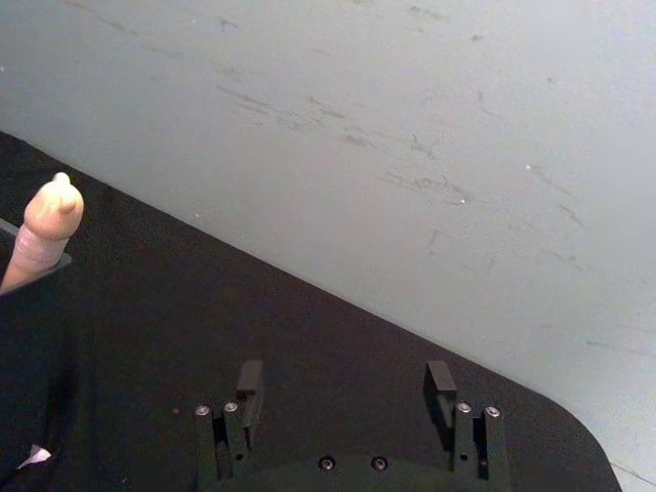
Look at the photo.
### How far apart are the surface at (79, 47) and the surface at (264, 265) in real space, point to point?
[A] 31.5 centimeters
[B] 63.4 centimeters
[A]

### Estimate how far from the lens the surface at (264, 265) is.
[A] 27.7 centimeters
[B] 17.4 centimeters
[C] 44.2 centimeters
[C]

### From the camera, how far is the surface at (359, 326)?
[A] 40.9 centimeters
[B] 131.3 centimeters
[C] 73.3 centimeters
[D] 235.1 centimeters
[A]

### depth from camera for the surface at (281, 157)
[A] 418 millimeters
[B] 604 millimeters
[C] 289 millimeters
[A]

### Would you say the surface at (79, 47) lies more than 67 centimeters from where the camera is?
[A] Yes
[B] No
[B]

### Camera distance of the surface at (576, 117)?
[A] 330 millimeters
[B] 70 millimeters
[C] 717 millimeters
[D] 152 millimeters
[A]

